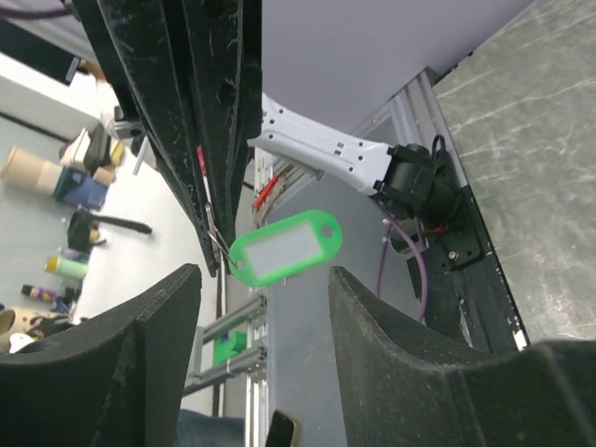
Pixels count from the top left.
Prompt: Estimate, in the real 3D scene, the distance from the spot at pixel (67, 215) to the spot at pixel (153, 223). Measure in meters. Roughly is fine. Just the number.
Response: 0.6

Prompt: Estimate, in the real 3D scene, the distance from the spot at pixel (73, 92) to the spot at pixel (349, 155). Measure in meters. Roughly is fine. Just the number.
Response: 3.1

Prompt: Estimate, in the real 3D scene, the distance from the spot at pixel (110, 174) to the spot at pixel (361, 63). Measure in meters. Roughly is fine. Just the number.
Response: 2.6

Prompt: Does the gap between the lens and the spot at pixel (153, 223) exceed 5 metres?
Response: no

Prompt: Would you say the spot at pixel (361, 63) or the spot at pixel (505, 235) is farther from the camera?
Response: spot at pixel (361, 63)

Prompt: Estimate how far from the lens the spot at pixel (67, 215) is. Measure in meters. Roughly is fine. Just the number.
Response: 2.7

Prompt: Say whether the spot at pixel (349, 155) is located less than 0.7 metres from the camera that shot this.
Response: yes

